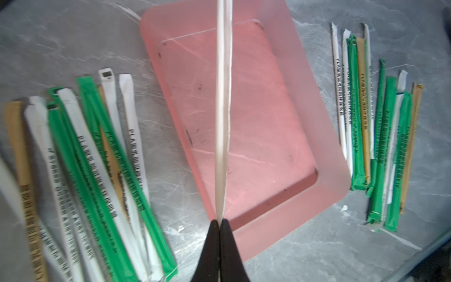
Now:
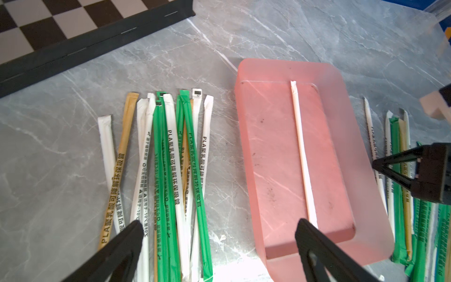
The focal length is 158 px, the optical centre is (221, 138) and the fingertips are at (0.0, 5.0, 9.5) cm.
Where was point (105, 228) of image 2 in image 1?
[36, 270]
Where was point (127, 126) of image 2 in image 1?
[18, 149]
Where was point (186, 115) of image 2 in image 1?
[96, 109]
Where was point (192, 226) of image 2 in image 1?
[143, 230]
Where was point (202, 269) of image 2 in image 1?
[163, 267]
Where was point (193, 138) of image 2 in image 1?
[114, 136]
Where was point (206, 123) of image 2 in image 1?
[129, 111]
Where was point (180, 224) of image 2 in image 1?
[125, 235]
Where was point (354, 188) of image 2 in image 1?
[313, 132]
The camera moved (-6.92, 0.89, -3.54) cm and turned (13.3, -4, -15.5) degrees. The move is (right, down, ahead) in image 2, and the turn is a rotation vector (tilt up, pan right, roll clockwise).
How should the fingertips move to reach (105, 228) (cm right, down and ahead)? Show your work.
Same point in image 1: (36, 270)
Lens distortion: small
Without the rotation = (36, 270) rotated by (-13.3, 4, 15.5) degrees = (-9, 263)
Shift in x = -9 - 105 = -114 px
Pixels from centre = -9 - 221 = -230 px
Depth = (focal length × move right - pixels from centre × move ahead) / shift = (158 × (-6.92) - (-230) × (-3.54)) / (-114) = (-1093.36 - 814.2) / (-114) = -1907.56 / (-114) = 16.7 cm
Right of the camera ≈ -12.3 cm
Down from the camera ≈ 8.9 cm
From the fingertips = (right, down, depth) - fingertips = (-12.3, 8.9, 16.7) - (0.0, 5.0, 9.5) = (-12.3, 3.9, 7.2) cm
Is that point where the fingertips would close? no
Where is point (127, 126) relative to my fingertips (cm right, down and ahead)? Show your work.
Same point in image 1: (18, 149)
Lens distortion: small
Without the rotation = (18, 149) rotated by (-13.3, 4, 15.5) degrees = (44, 134)
Shift in x = 44 - 127 = -83 px
Pixels from centre = 44 - 221 = -177 px
Depth = (focal length × move right - pixels from centre × move ahead) / shift = (158 × (-6.92) - (-177) × (-3.54)) / (-83) = (-1093.36 - 626.58) / (-83) = -1719.94 / (-83) = 20.7 cm
Right of the camera = (x - centre x) × depth / focal length = (127 - 221) × 20.7 / 158 = -12.3 cm
Down from the camera = (y - centre y) × depth / focal length = (126 - 138) × 20.7 / 158 = -1.6 cm
From the fingertips = (right, down, depth) - fingertips = (-12.3, -1.6, 20.7) - (0.0, 5.0, 9.5) = (-12.3, -6.6, 11.2) cm
Is that point where the fingertips would close? no
